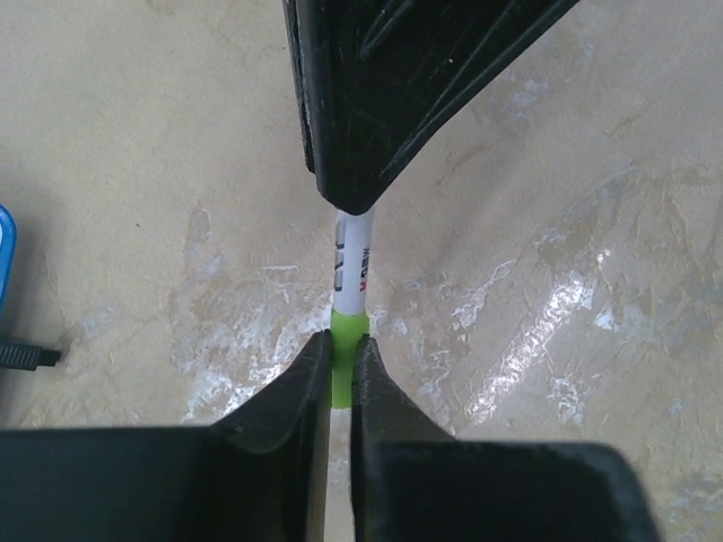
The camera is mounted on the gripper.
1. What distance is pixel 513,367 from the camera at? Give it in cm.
22.9
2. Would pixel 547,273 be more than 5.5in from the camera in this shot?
yes
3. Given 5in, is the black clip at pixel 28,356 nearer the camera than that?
no
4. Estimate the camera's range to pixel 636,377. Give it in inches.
8.8
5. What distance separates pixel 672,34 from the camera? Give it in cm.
23.9
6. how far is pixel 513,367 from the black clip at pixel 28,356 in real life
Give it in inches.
9.9
